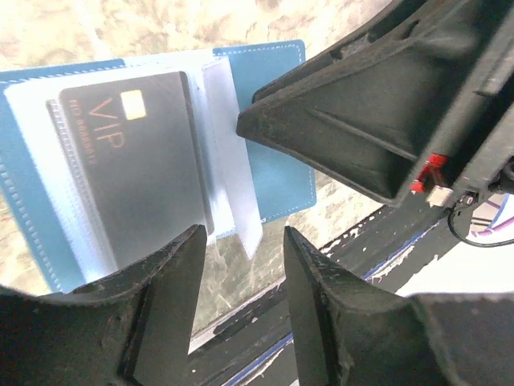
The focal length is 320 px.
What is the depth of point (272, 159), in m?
0.20
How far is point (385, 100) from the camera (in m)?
0.12
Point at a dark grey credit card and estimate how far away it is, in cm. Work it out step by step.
Location: (132, 132)
Opposite edges: (86, 178), (196, 159)
Span in the image = sqrt((196 - 86)^2 + (178 - 159)^2) = 112 px
Actual span: about 5.4 cm
Depth = focal length * actual span / span in the image = 320 * 5.4 / 112 = 15.4 cm
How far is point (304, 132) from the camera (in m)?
0.14
